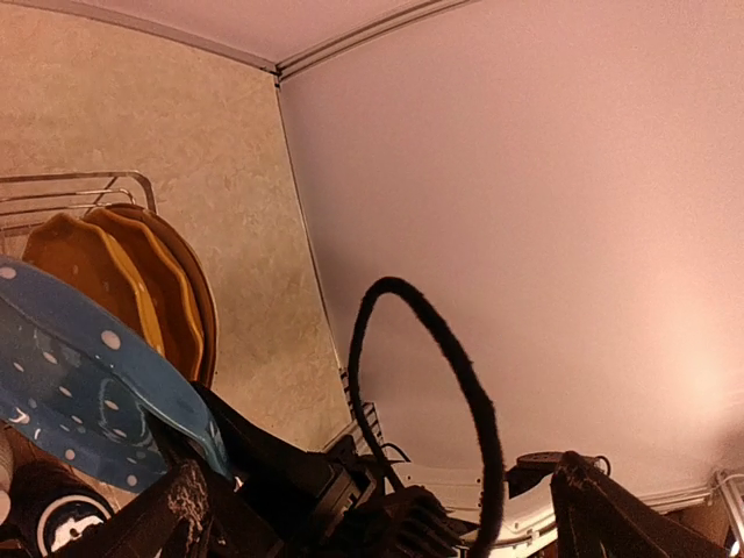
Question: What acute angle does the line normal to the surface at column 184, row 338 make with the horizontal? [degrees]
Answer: 36

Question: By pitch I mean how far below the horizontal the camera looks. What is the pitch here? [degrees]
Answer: 27

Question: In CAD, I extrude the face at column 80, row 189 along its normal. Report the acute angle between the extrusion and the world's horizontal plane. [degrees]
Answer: 89

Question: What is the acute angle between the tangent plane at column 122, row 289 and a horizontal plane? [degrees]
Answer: 68

